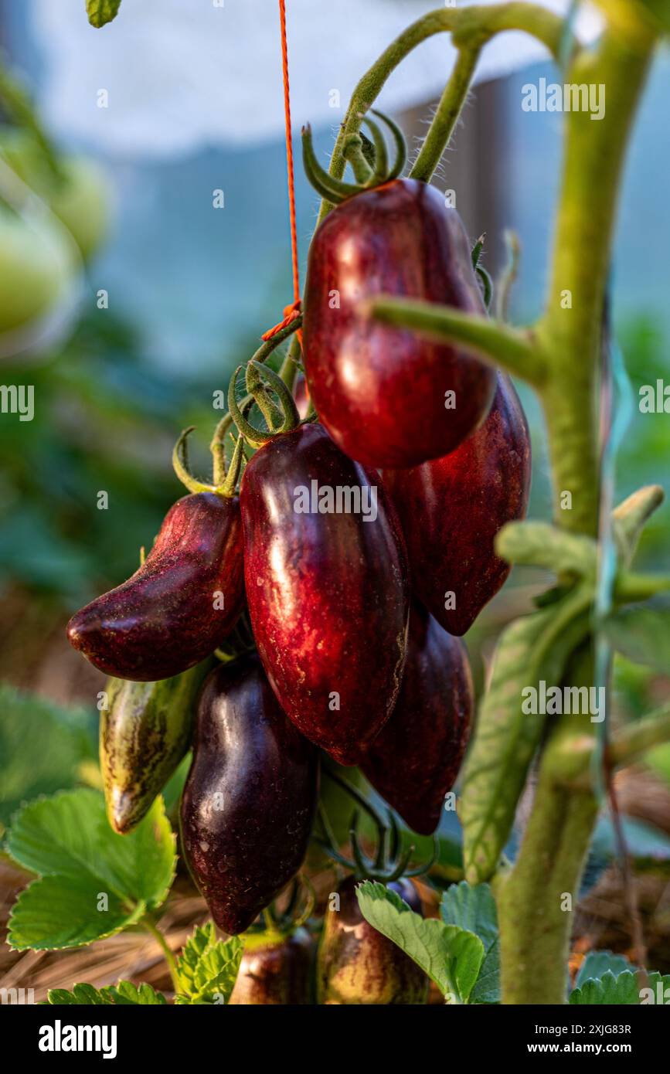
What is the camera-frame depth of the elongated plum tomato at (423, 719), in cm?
37.4
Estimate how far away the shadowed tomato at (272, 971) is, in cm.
42.1
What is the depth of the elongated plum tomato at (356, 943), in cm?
40.1
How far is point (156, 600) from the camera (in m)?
0.32
